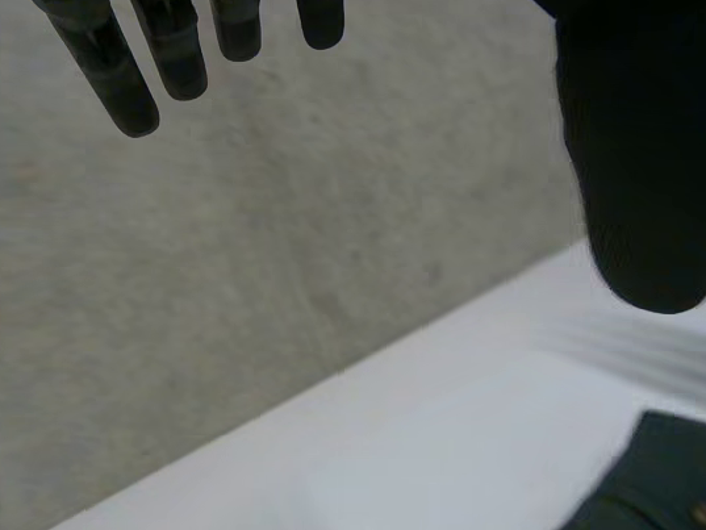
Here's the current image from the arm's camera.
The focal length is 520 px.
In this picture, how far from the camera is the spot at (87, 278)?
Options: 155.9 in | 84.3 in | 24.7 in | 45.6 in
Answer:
24.7 in
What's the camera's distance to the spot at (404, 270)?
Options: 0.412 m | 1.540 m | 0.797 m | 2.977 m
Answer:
0.797 m
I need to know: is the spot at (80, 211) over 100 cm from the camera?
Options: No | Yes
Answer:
No
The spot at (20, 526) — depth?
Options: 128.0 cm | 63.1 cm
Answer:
63.1 cm
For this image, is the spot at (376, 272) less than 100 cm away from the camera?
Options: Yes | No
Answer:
Yes
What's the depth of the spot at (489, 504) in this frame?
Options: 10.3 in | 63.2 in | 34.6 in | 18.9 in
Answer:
18.9 in
